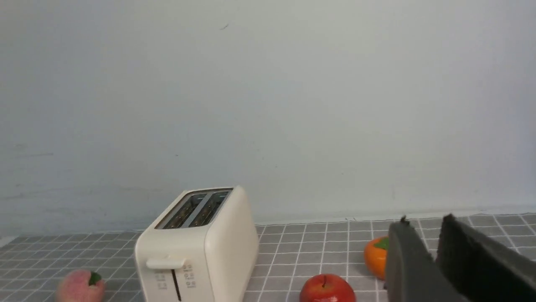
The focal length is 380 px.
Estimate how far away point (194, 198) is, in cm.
65.1
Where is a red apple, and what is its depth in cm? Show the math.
Pixel: (326, 289)
Edge pixels: (302, 287), (351, 287)
Size in the image = 351 - 302 = 49 px
Actual size ≈ 6.7 cm
Distance = focal length * actual size / size in the image = 380 * 6.7 / 49 = 52.0 cm
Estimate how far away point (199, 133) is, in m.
0.824
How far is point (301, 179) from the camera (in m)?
0.812
